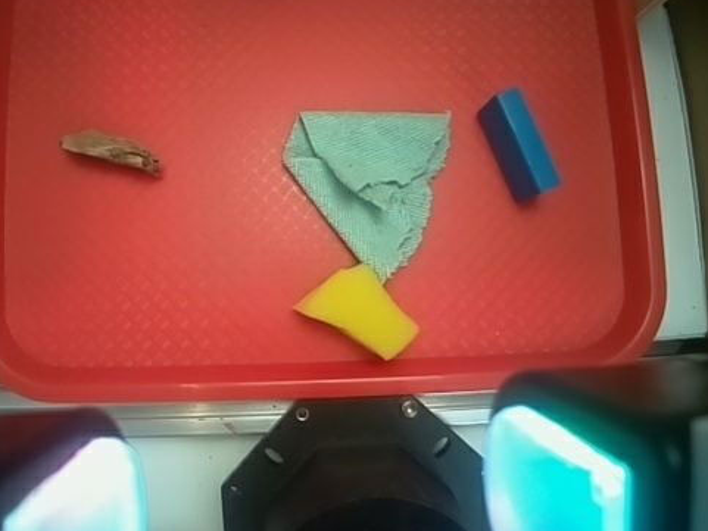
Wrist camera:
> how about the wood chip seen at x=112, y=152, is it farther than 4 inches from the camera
yes
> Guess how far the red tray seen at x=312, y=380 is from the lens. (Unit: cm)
26.9 centimeters
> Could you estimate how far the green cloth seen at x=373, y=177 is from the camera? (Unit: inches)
10.9 inches
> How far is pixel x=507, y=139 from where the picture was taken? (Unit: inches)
11.0 inches
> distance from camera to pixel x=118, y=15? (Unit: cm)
28.4 centimeters
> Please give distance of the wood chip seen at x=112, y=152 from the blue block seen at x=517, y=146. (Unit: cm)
22.4 centimeters
